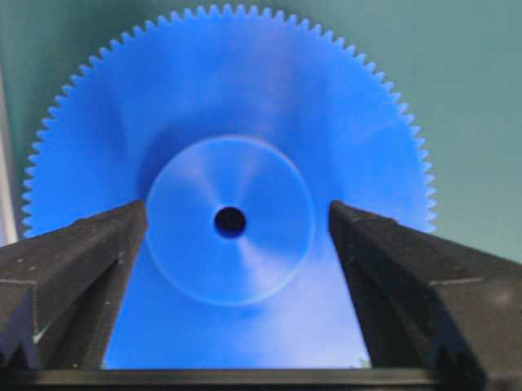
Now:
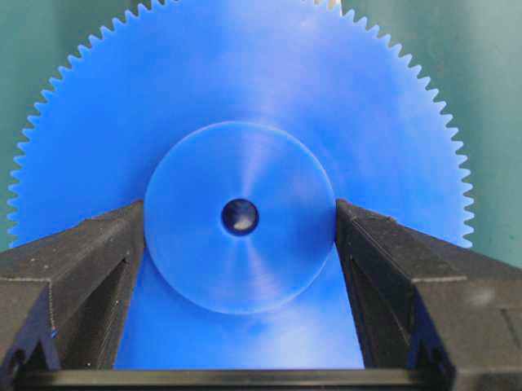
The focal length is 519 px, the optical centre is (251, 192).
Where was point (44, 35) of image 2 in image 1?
out of view
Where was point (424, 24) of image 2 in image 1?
out of view
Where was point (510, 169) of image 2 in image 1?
out of view
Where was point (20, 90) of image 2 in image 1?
out of view
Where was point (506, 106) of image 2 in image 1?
out of view
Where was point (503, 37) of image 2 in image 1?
out of view
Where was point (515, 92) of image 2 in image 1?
out of view
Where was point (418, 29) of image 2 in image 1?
out of view
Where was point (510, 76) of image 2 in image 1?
out of view
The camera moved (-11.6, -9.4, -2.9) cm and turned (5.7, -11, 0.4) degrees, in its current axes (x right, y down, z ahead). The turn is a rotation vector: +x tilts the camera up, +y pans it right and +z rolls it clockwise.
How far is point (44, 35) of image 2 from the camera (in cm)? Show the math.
In image 1: out of view, so can't triangulate
Depth ≈ 27.8 cm
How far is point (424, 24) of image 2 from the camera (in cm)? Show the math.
In image 1: out of view, so can't triangulate
Depth ≈ 25.0 cm
